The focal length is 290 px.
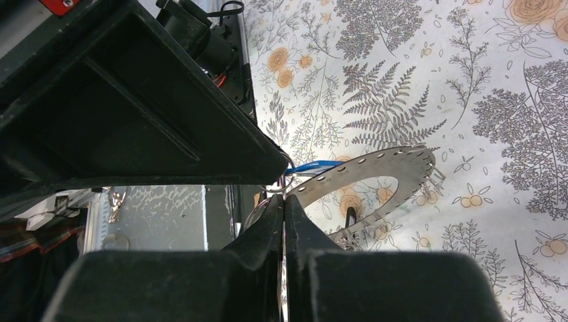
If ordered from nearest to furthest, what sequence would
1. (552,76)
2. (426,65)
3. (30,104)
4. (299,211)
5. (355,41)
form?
1. (30,104)
2. (299,211)
3. (552,76)
4. (426,65)
5. (355,41)

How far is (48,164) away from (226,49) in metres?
0.423

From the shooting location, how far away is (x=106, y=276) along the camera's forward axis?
32mm

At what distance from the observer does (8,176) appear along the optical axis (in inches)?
3.63

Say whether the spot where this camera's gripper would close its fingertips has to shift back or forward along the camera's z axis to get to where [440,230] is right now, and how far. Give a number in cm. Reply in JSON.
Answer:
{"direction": "forward", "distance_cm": 11.7}

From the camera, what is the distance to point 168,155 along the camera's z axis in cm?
10.9

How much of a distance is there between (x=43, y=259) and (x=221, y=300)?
1.157 m

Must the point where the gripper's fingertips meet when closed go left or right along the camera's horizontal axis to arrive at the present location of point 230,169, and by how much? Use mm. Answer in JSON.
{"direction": "left", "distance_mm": 22}

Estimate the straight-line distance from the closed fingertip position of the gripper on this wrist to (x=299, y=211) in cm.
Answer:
3.5

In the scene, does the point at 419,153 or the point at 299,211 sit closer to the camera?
the point at 299,211

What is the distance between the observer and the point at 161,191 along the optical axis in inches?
21.77

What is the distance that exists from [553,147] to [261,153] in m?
0.252

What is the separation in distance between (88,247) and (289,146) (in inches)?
24.45

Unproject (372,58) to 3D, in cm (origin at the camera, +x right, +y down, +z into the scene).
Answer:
(10.3, -12.7, 34.7)

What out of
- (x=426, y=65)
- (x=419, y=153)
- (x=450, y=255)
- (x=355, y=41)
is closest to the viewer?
(x=450, y=255)

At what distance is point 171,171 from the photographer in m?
0.111

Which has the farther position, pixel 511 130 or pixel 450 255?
pixel 511 130

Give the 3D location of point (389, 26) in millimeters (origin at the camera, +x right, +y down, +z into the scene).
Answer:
(122, -164, 343)

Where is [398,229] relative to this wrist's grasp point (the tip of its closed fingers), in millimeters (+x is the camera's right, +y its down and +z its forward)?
(113, 46, 139)

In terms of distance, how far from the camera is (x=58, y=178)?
95mm

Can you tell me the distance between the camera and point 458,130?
0.275 metres

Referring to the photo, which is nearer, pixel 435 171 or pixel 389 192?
pixel 435 171

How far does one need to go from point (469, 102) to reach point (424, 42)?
0.284ft

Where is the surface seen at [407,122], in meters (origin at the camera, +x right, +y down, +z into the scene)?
(0.128, -0.044, 0.306)

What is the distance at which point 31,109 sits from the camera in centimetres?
8.7

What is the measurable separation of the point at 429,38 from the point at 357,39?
0.288ft

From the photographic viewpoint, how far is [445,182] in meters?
0.272
